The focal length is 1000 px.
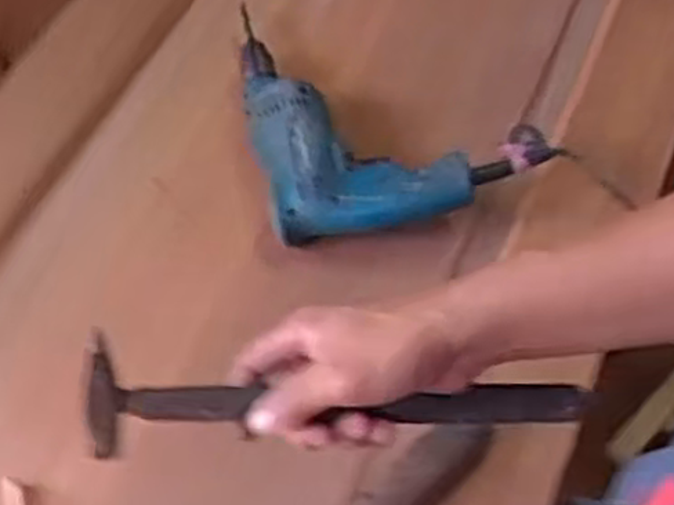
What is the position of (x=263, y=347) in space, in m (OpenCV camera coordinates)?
(-0.044, 0.055, 0.589)

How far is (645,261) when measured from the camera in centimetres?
53.9

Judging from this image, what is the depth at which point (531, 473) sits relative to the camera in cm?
72.0

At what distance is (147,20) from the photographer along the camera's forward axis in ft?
3.214

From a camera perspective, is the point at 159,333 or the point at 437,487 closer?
the point at 437,487

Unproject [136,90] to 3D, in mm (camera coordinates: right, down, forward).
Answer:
(-191, -154, 935)

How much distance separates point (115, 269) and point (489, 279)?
417mm

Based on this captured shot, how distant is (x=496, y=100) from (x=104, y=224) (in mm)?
388

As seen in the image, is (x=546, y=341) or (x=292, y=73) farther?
(x=292, y=73)

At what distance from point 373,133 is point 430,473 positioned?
345mm

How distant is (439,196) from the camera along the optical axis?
32.21 inches

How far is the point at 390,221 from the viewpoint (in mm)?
823

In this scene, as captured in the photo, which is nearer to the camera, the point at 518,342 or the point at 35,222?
the point at 518,342

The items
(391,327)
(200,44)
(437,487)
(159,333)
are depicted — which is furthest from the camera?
(200,44)

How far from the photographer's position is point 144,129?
898 millimetres

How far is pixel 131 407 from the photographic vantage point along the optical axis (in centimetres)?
57.6

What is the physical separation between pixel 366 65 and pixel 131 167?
24.7cm

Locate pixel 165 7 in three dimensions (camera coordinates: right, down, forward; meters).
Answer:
(-0.174, -0.248, 0.996)

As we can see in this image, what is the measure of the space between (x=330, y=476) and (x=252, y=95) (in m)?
0.344

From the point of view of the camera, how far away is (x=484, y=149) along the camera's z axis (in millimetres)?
942

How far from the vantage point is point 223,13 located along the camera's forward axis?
3.162ft

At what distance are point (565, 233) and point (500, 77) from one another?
19.1 centimetres

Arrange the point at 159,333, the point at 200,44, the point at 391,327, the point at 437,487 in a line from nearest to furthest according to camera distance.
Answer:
the point at 391,327 < the point at 437,487 < the point at 159,333 < the point at 200,44
